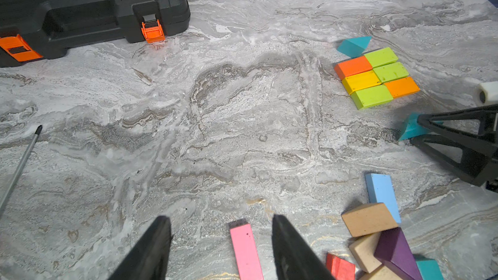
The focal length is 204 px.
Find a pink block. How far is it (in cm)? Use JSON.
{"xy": [245, 253], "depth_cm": 26.3}
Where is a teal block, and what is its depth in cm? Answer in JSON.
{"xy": [409, 130], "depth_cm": 33.0}
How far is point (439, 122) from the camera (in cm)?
31.9
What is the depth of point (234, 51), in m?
0.410
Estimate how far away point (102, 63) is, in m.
0.391
